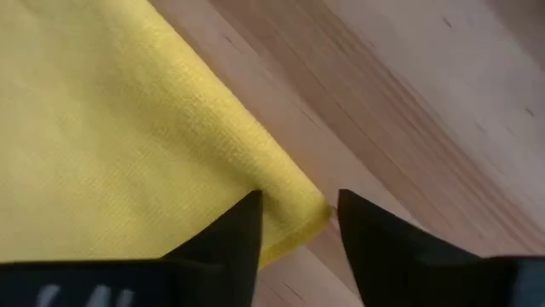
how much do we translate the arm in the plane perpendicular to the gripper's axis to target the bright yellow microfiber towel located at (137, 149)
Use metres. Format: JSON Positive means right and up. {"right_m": -0.071, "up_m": 0.016}
